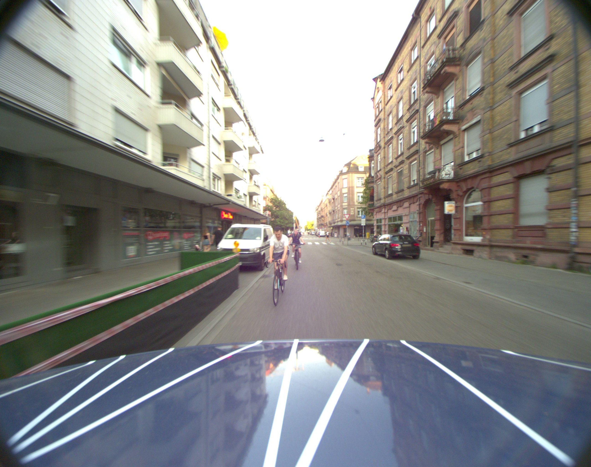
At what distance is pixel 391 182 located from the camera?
22125 mm

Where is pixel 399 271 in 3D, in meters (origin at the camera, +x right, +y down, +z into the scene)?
(4.26, 1.49, 8.61)

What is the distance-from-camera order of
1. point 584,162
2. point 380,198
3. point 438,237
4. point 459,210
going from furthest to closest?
point 380,198, point 438,237, point 459,210, point 584,162

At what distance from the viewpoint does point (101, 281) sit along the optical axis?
6.60m

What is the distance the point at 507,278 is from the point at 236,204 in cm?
1480

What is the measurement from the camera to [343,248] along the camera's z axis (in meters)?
21.1

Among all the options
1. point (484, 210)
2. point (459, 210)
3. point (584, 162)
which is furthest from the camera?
point (459, 210)

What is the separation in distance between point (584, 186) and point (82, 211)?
16448mm

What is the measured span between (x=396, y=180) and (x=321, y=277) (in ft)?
57.0

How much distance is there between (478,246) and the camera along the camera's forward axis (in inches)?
427

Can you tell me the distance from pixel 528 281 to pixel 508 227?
4.24m

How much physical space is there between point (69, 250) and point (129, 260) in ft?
5.63

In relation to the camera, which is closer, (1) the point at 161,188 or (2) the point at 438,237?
(1) the point at 161,188

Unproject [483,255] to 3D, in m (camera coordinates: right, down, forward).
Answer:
(9.54, 0.99, 10.62)

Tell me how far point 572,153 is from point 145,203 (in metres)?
16.5

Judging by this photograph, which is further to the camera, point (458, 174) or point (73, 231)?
point (458, 174)

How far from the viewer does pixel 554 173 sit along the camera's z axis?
7.73 meters

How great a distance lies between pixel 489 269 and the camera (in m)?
8.58

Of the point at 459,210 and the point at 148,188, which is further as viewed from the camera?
the point at 459,210

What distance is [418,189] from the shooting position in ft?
55.3

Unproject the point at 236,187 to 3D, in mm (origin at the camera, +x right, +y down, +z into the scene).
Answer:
(-5945, -4757, 20550)

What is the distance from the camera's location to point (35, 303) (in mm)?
4699

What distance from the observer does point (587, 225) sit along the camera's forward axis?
685cm
